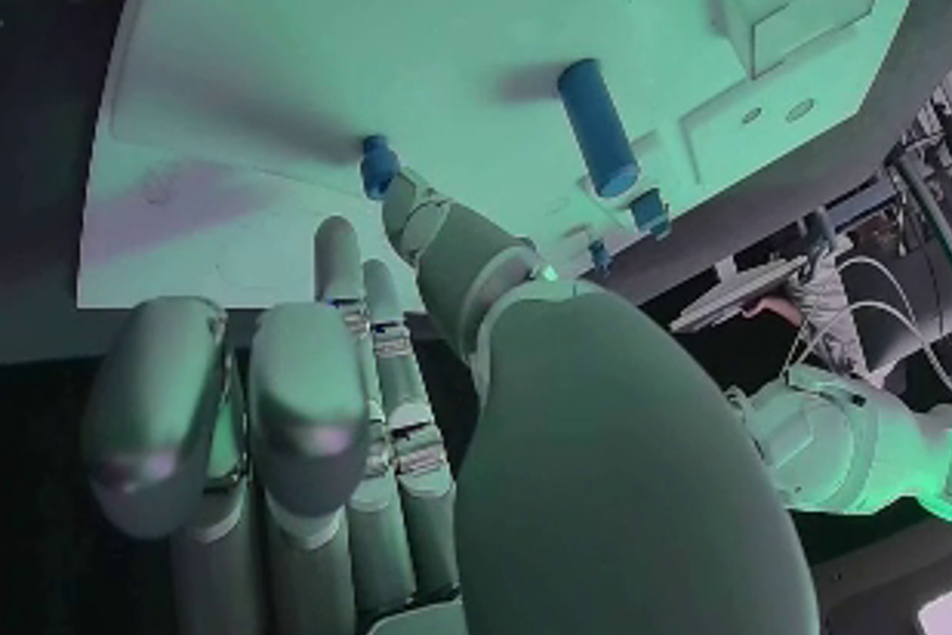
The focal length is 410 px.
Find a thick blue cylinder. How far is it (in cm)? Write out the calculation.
Pixel: (605, 143)
Edge pixels: (576, 66), (621, 191)
Size in the image = sqrt((621 - 576)^2 + (191 - 66)^2) = 133 px
Real size ≈ 4.0 cm
Depth = focal length * real size / size in the image = 410 * 4.0 / 133 = 12.3 cm
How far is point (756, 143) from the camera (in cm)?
24.8
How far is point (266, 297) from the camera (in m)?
0.224
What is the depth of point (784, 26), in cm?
11.8
